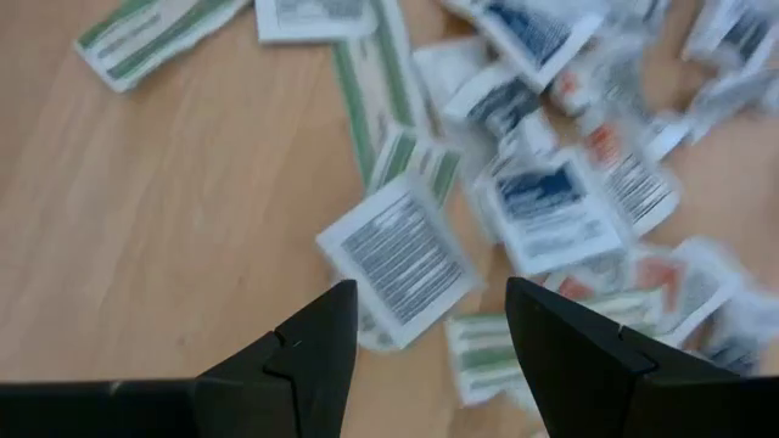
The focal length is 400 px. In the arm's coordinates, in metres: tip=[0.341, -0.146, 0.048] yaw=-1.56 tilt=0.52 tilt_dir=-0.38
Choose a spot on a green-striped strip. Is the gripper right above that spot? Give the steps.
Green-striped strip: at (342, 60)
Spot straight below the gripper: (396, 287)
Error right in the picture ≈ -0.021 m
Error up in the picture ≈ 0.095 m
Picture right, in the arm's axes = (cos(yaw), sin(yaw)) = (cos(-1.56), sin(-1.56)) = (0.011, -1.000)
Picture up, in the arm's axes = (-sin(yaw), cos(yaw)) = (1.000, 0.011)
Move = error right * picture right + error up * picture up = -0.021 * (0.011, -1.000) + 0.095 * (1.000, 0.011) = (0.095, 0.022) m
New position = tip + move = (0.341, -0.146) + (0.095, 0.022) = (0.436, -0.124) m
Length of the move = sqrt(0.095^2 + 0.022^2) = 0.098 m
Lined up (within 0.02 m)? 0.098 >= 0.02, so no
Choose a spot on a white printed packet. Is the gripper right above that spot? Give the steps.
White printed packet: at (293, 20)
Spot straight below the gripper: (396, 287)
Error right in the picture ≈ -0.041 m
Error up in the picture ≈ 0.108 m
Picture right, in the arm's axes = (cos(yaw), sin(yaw)) = (cos(-1.56), sin(-1.56)) = (0.011, -1.000)
Picture up, in the arm's axes = (-sin(yaw), cos(yaw)) = (1.000, 0.011)
Move = error right * picture right + error up * picture up = -0.041 * (0.011, -1.000) + 0.108 * (1.000, 0.011) = (0.108, 0.042) m
New position = tip + move = (0.341, -0.146) + (0.108, 0.042) = (0.449, -0.104) m
Length of the move = sqrt(0.108^2 + 0.042^2) = 0.116 m
Lined up (within 0.02 m)? 0.116 >= 0.02, so no
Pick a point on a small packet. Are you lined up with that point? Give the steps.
Small packet: at (734, 34)
Spot straight below the gripper: (396, 287)
Error right in the picture ≈ 0.165 m
Error up in the picture ≈ 0.118 m
Picture right, in the arm's axes = (cos(yaw), sin(yaw)) = (cos(-1.56), sin(-1.56)) = (0.011, -1.000)
Picture up, in the arm's axes = (-sin(yaw), cos(yaw)) = (1.000, 0.011)
Move = error right * picture right + error up * picture up = 0.165 * (0.011, -1.000) + 0.118 * (1.000, 0.011) = (0.120, -0.164) m
New position = tip + move = (0.341, -0.146) + (0.120, -0.164) = (0.461, -0.310) m
Length of the move = sqrt(0.120^2 + (-0.164)^2) = 0.203 m
Lined up (within 0.02 m)? 0.203 >= 0.02, so no
